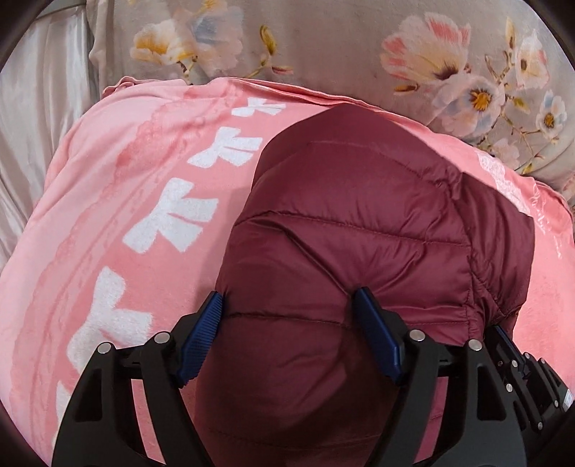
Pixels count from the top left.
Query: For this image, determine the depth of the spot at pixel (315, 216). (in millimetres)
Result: Measured from the camera, the spot at pixel (315, 216) is 119 millimetres away.
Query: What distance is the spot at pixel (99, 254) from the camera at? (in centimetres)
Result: Measured from the camera, the spot at pixel (99, 254) is 18.7 centimetres away.
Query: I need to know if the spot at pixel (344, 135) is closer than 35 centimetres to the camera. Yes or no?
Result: yes
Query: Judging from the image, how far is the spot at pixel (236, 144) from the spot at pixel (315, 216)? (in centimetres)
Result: Taking depth into account, the spot at pixel (236, 144) and the spot at pixel (315, 216) are 25.9 centimetres apart.
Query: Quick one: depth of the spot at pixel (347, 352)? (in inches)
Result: The spot at pixel (347, 352) appears at a camera distance of 3.5 inches.
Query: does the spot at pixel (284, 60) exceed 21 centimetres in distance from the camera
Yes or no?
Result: yes
